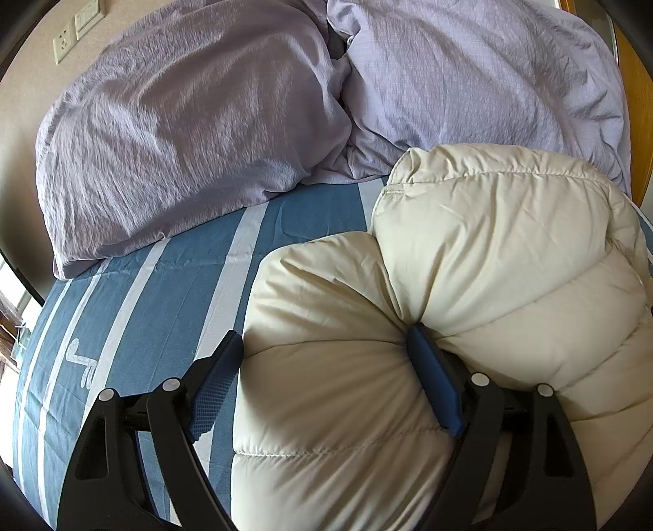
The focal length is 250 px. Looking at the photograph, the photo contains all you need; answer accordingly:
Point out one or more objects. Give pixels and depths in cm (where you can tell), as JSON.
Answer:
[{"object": "beige wall", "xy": [36, 82]}, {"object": "cream quilted puffer jacket", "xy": [469, 261], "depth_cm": 7.9}]

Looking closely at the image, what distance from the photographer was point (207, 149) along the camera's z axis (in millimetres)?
206

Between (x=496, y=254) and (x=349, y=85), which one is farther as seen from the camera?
(x=349, y=85)

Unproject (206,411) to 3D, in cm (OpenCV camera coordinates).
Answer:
(-4.1, 5.0, 6.9)

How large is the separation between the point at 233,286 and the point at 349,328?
0.417 ft

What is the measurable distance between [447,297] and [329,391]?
0.183 feet

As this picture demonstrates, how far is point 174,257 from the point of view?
9.42 inches

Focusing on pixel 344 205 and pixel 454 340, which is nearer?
pixel 454 340

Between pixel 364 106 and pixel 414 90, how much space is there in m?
0.059

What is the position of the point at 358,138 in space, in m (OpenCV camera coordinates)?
(0.036, -0.140, 0.251)

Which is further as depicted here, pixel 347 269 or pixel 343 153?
pixel 343 153

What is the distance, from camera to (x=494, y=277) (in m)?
0.075

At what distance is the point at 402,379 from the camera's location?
88 mm

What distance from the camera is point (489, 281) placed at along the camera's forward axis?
0.250 feet

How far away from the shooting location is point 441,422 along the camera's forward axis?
67 millimetres

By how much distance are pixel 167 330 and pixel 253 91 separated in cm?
23.4

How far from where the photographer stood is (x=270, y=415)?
79 mm

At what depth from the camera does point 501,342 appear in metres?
0.075
